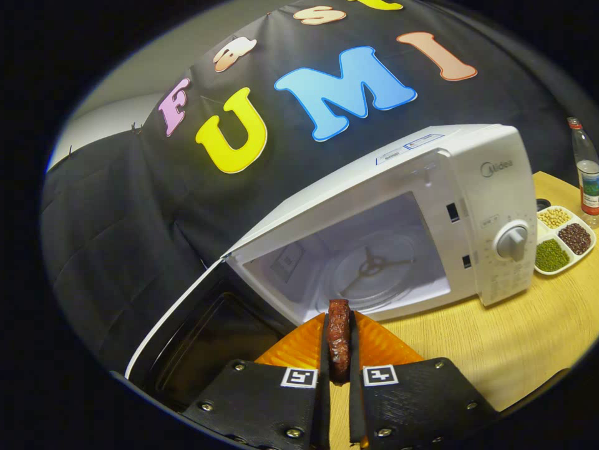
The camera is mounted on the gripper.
distance the point at [383, 347] and the white microwave at [433, 207]
[centimetres] Leave out the unit. 12.4
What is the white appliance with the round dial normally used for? Heating food.
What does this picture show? It shows a gripper holding a dark reddish-brown piece of food in front of an open white microwave, with a letter-decorated black cloth behind.
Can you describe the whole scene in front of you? A white microwave with its door open stands on a light wooden table, and my gripper is holding a dark reddish-brown, sausage-like item in front of it. To the right are a divided white dish of beans or grains and a clear bottle. Behind everything hangs a black cloth with large colourful letters on it.
Which is farther out, the white microwave at [433, 207] or the dark red-brown sausage at [339, 338]? white microwave
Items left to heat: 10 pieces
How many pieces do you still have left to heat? I have 10 pieces left to heat.
